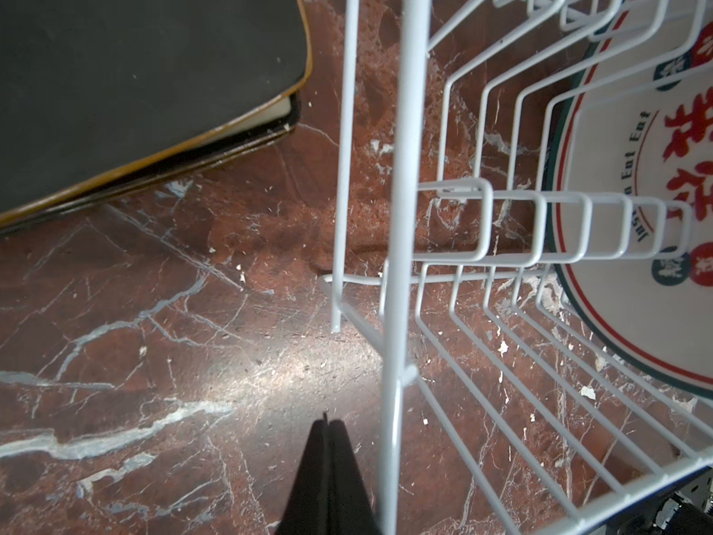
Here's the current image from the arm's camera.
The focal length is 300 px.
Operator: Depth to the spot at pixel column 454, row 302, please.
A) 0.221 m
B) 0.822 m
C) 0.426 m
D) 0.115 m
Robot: A
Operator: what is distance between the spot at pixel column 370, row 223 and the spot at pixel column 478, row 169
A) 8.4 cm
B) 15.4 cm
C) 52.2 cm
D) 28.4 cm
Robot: A
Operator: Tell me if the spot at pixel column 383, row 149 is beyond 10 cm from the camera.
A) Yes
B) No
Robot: A
